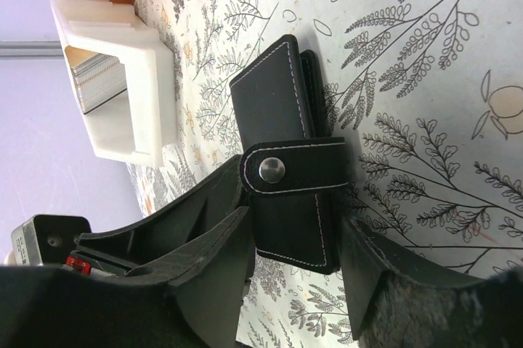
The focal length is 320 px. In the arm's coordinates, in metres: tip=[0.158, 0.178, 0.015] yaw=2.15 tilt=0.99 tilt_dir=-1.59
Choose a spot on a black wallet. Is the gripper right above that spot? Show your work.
Black wallet: pixel (294, 159)
Spot straight below the gripper: (305, 211)
Gap right in the image ≈ 0.005 m (measured parallel to the ground, though from here the point appears left of the landing spot)
Gap up in the image ≈ 0.030 m
Image right, in the arm's axes = (cos(yaw), sin(yaw)) = (cos(2.15), sin(2.15)) = (-0.547, 0.837)
Image up, in the arm's axes = (-sin(yaw), cos(yaw)) = (-0.837, -0.547)
Move = gap right * image right + gap up * image up = 0.005 * (-0.547, 0.837) + 0.030 * (-0.837, -0.547) = (-0.028, -0.012) m
Goal = tip + move = (0.158, 0.178) + (-0.028, -0.012) = (0.130, 0.166) m
Distance to move = sqrt((-0.028)^2 + (-0.012)^2) = 0.030 m
Lined up (within 0.02 m)? 0.030 >= 0.02, so no
